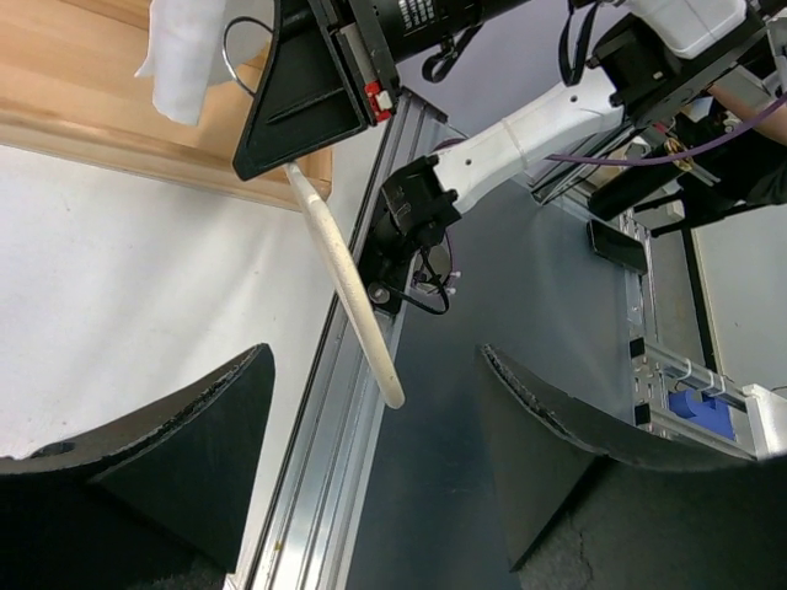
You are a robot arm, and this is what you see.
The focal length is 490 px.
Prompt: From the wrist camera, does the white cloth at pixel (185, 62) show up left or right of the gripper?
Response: left

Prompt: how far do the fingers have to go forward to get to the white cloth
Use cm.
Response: 30.5 centimetres

